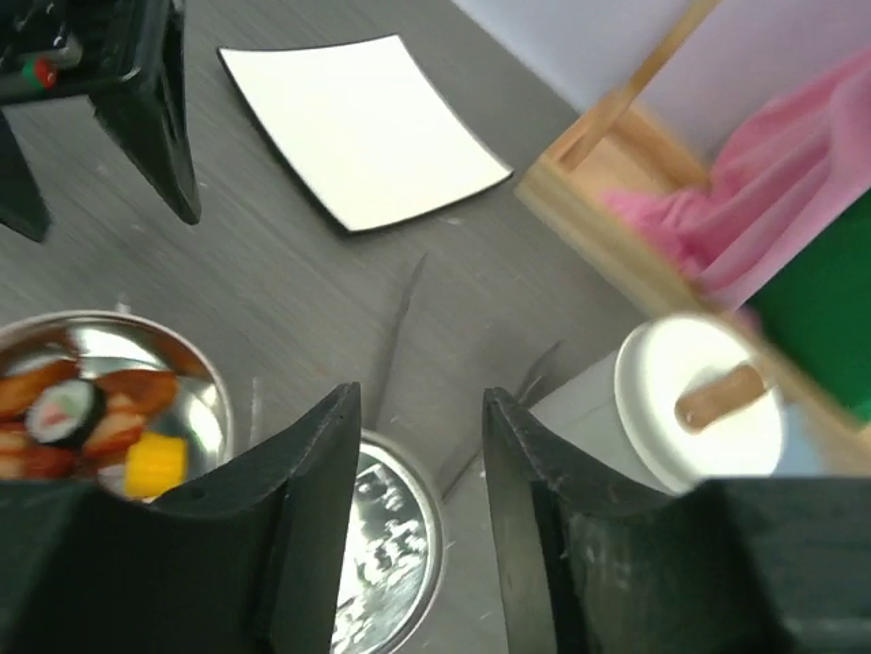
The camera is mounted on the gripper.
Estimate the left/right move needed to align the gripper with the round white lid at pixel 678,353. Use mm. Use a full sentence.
Taken left-right from the claw, the round white lid at pixel 678,353 is located 145 mm to the right.
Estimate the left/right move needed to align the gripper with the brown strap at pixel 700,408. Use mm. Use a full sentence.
Taken left-right from the claw, the brown strap at pixel 700,408 is located 148 mm to the right.
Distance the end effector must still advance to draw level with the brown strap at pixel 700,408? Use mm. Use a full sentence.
In the pointing direction, the distance still to close between the jaws and the brown strap at pixel 700,408 is 70 mm.
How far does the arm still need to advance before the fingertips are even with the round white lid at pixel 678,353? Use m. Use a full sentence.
The round white lid at pixel 678,353 lies ahead of the gripper tips, along the gripper axis, by 0.104 m.
